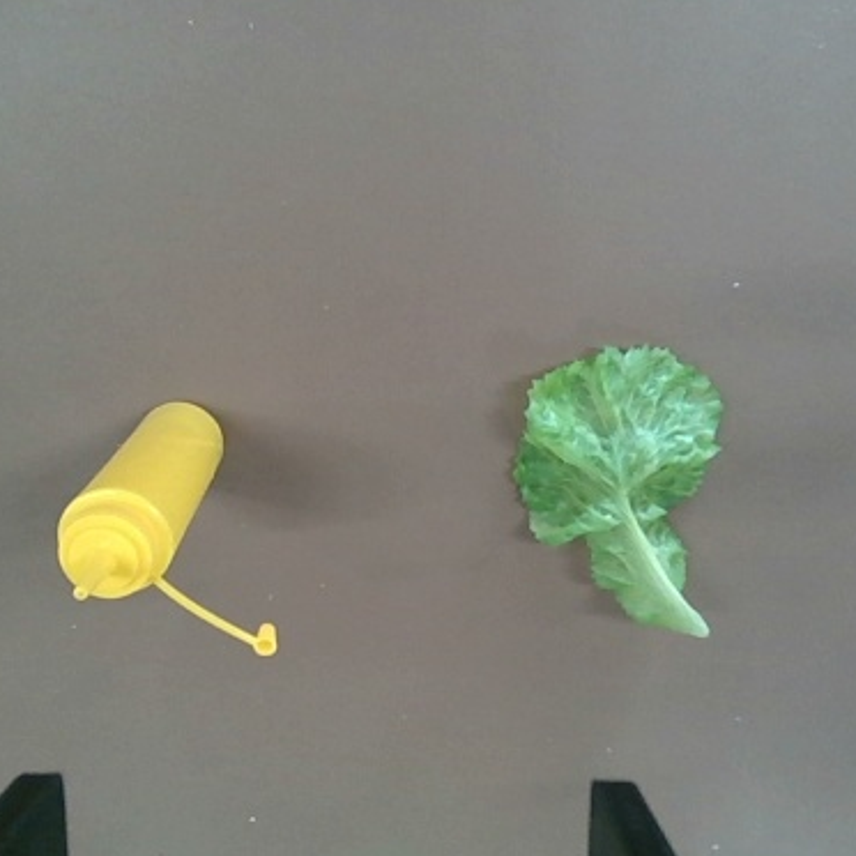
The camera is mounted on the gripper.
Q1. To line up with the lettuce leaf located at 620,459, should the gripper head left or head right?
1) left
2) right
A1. 2) right

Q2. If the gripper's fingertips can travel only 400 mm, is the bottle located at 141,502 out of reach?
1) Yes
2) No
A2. 2) No

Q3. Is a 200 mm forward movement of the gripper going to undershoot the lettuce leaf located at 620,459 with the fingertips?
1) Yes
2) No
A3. 1) Yes

